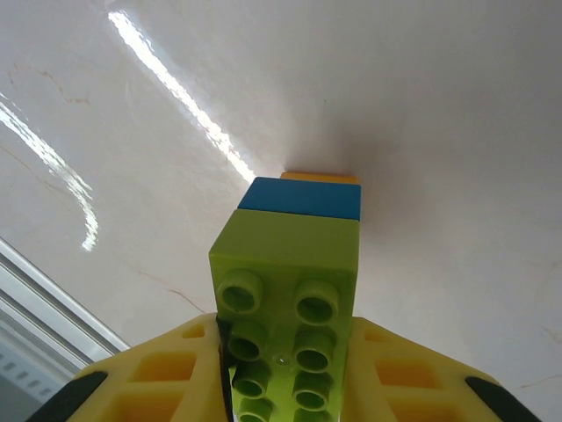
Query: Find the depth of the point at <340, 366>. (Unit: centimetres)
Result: 7.9
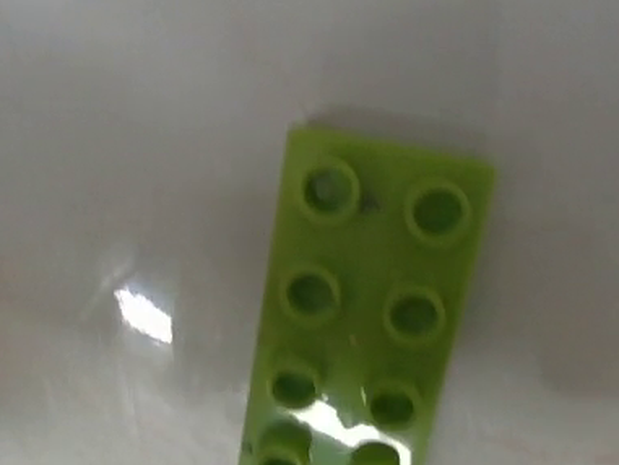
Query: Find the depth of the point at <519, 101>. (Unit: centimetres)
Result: 10.0
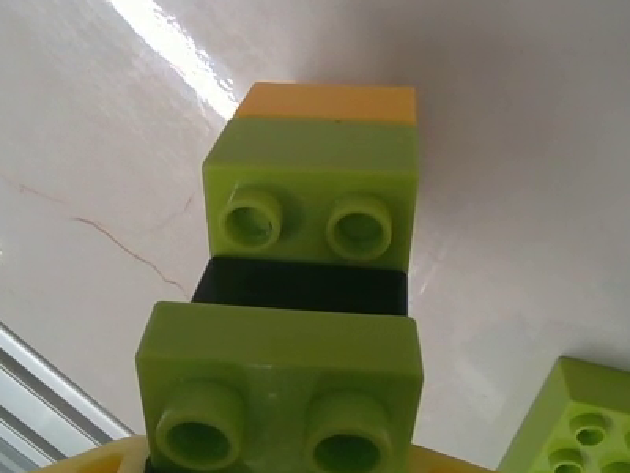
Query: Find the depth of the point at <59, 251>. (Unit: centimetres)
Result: 20.3
